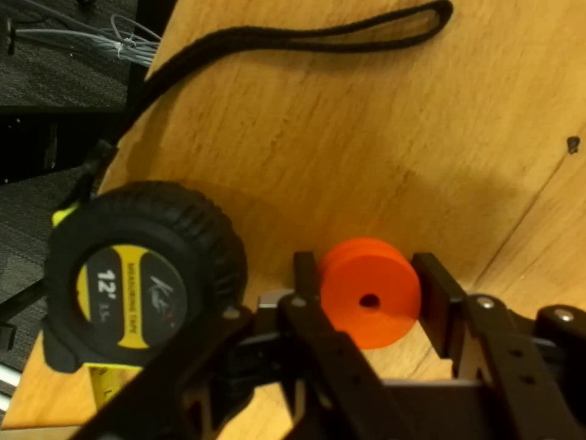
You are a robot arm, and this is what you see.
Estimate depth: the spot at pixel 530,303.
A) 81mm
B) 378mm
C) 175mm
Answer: C
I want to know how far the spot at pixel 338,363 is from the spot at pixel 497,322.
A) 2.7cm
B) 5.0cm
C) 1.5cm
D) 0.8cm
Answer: B
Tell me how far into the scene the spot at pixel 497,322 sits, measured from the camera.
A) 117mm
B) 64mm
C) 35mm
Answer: A
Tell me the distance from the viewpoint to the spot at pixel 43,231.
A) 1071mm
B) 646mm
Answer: A
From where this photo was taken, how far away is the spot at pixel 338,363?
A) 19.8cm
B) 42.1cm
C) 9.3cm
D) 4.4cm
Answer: C
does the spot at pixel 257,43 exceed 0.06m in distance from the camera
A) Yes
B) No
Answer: A
